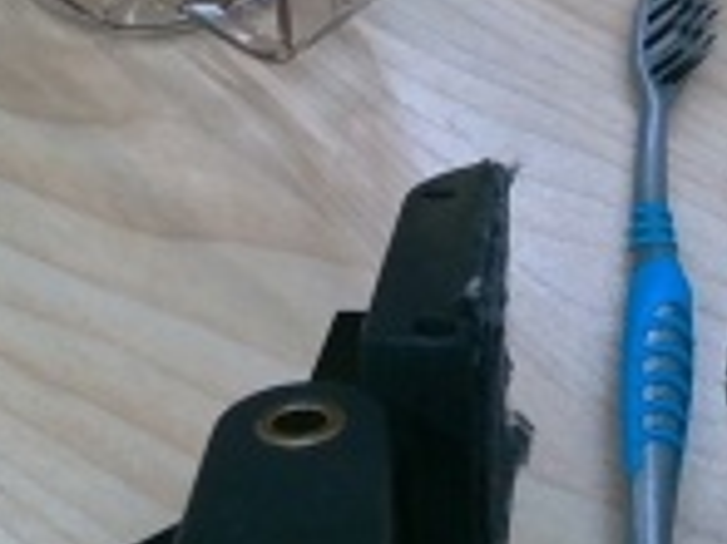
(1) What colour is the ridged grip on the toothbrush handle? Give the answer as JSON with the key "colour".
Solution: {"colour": "blue"}
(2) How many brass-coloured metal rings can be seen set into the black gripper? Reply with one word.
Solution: One
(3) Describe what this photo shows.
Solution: A black gripper with a brass-coloured ring set into it reaches up from the bottom of the photo over a pale wood-grain surface. A blue and grey toothbrush lies along the right side, with its dark and light bristles at the top. Part of a shiny object, either clear or with thin brownish edges, shows at the top left.
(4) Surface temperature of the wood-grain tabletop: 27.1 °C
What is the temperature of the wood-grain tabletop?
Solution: The wood-grain tabletop is at 27.1 °C.
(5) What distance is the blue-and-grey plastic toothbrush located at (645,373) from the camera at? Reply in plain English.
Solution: 17.4 centimetres, roughly.
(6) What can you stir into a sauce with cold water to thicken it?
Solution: Cornstarch (cornflour)
